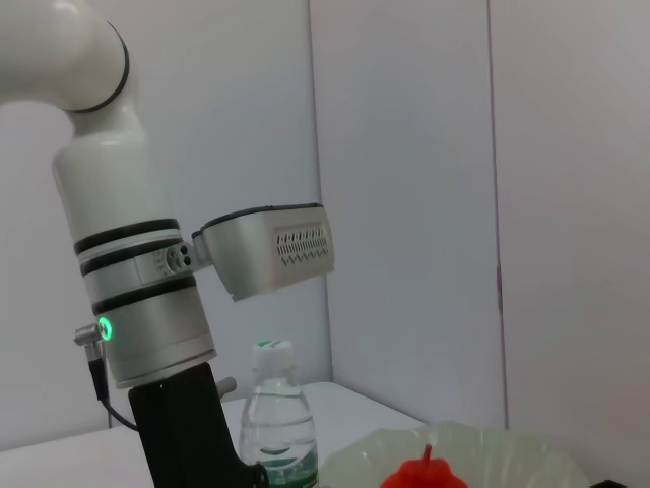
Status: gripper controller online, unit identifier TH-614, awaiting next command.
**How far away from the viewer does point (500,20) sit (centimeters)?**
about 62.9 cm

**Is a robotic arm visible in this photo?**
Yes, it is.

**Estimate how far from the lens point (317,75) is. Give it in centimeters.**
about 98.0 cm

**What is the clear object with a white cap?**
A plastic bottle

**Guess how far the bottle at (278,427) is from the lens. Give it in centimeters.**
about 45.2 cm

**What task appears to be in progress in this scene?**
Tabletop object manipulation

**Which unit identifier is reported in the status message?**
The reported unit identifier is TH-614.

